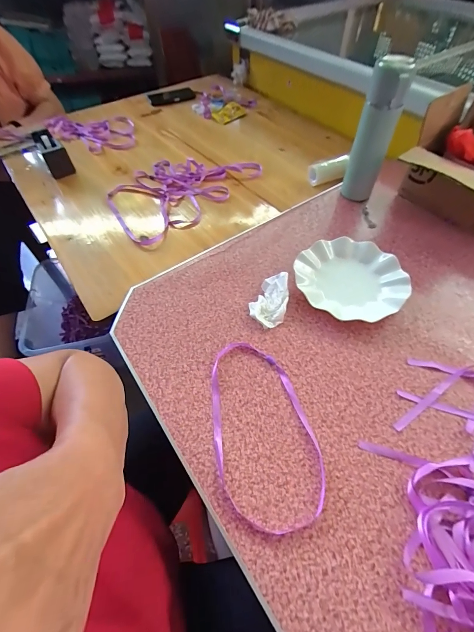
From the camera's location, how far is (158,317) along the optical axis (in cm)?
50.6

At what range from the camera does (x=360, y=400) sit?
1.366 ft

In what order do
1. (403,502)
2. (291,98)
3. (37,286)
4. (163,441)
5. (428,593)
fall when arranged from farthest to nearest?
(37,286) → (291,98) → (163,441) → (403,502) → (428,593)

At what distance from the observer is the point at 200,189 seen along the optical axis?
74.9 cm

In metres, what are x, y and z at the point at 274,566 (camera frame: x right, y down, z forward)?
(0.040, 0.264, 0.316)

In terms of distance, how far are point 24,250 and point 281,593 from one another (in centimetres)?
143.9

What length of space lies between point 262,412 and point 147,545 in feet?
0.66

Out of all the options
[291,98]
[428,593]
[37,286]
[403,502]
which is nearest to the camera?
[428,593]

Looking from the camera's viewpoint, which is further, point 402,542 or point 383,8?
point 383,8

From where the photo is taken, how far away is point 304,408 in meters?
0.41

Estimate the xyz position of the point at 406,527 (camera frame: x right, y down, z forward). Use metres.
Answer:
(0.189, 0.235, 0.334)

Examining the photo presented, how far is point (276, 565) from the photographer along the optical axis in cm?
31.7

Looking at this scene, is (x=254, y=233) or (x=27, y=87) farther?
(x=27, y=87)

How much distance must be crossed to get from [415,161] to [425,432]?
0.46m

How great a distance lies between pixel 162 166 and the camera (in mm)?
820

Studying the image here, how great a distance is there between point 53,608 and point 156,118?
1.19 m

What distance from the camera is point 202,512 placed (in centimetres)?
92.2

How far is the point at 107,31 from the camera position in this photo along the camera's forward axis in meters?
1.72

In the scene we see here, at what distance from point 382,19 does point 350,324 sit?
180.4cm

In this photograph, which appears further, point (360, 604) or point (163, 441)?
point (163, 441)

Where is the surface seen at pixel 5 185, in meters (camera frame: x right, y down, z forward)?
(-0.859, -0.483, 1.113)

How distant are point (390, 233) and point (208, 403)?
1.600ft

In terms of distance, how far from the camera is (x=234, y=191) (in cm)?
75.5
